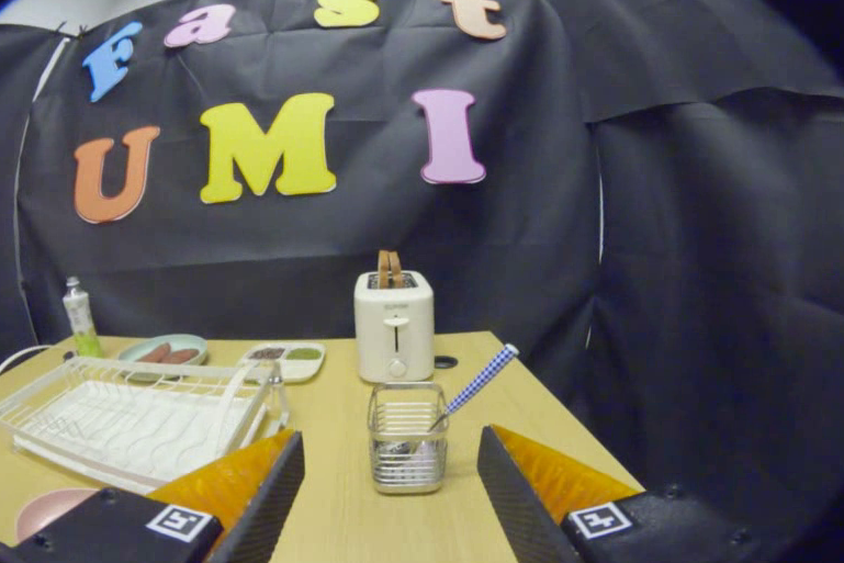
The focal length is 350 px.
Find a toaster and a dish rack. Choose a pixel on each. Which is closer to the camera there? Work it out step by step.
Toaster: pixel (390, 312), depth ≈ 51.8 cm
Dish rack: pixel (132, 421), depth ≈ 35.5 cm
Depths: 35.5 < 51.8
Answer: dish rack
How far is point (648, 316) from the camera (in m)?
0.666
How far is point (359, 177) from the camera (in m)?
0.793
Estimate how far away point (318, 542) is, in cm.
22.7
